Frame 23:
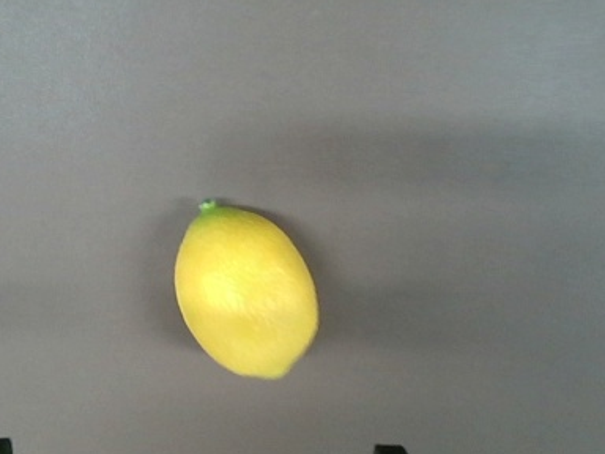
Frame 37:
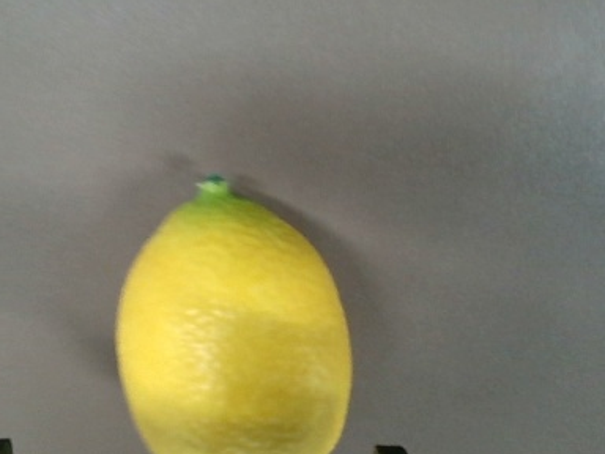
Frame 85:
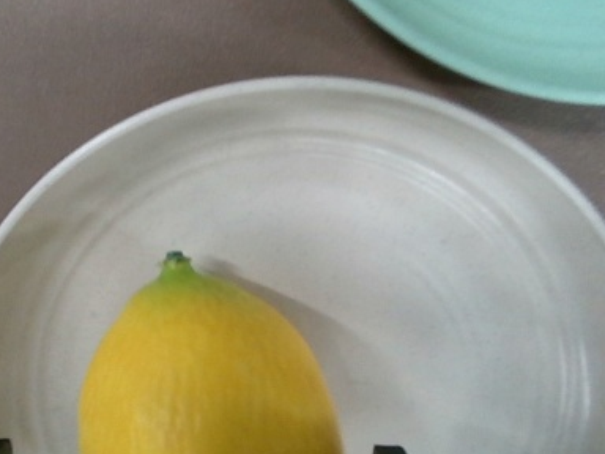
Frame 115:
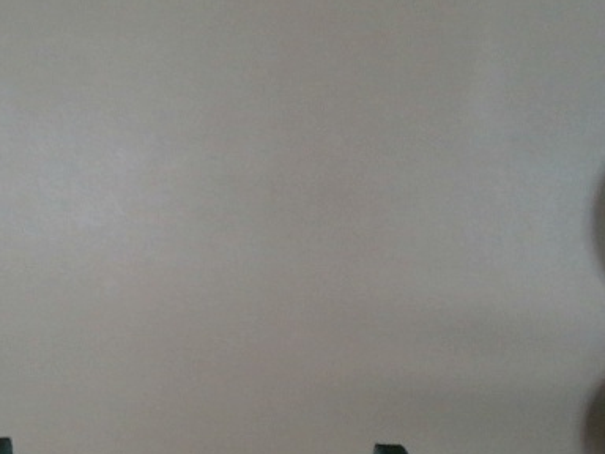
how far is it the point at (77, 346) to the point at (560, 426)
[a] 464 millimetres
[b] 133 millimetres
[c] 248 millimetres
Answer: a
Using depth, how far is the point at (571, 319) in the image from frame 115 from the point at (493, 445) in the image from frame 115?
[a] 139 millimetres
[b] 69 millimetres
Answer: a
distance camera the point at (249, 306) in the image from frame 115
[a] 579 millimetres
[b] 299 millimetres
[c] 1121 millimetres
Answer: a
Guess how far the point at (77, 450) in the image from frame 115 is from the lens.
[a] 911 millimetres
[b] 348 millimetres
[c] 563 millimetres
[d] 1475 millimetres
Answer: c
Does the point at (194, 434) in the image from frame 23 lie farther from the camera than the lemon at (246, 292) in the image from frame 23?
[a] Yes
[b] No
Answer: a
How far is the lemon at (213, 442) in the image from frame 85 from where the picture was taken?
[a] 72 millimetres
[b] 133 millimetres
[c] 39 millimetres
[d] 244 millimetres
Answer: b
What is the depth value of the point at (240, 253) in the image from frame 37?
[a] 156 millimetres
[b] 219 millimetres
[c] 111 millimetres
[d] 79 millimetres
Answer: a
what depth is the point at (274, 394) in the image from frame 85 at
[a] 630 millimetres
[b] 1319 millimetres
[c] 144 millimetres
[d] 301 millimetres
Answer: c
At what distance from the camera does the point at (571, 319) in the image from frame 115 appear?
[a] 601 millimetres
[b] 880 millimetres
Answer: a
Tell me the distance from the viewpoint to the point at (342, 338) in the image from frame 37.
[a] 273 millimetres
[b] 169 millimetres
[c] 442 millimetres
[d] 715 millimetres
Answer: b
